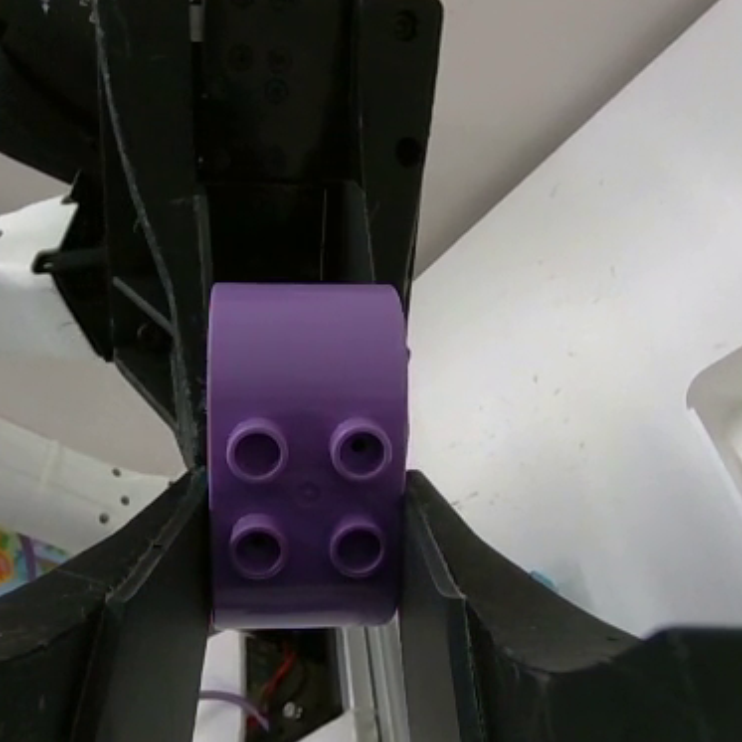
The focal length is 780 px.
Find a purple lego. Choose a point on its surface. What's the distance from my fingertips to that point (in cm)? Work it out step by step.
Where the fingertips would meet: pixel (307, 486), depth: about 14.9 cm
Purple lego: pixel (309, 361), depth: about 12.3 cm
Forward = object depth - fingertip depth = 12.3 - 14.9 = -2.6 cm
Right of the fingertips: about 0.1 cm
Down from the fingertips: about -2.3 cm
Straight-line distance = sqrt(forward^2 + right^2 + down^2) = sqrt((-2.6)^2 + 0.1^2 + (-2.3)^2) = 3.5 cm
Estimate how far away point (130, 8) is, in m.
0.181
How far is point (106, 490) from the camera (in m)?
0.523
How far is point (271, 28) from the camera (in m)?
0.196
